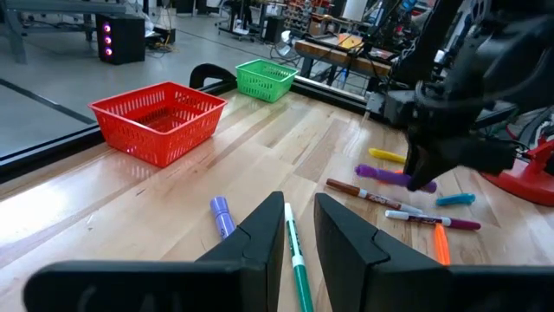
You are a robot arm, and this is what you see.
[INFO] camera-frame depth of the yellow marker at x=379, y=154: 52.3 cm.
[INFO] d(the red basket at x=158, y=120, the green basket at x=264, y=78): 26.8 cm.
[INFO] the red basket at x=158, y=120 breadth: 16.1 cm.
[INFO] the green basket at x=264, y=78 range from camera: 62.8 cm.
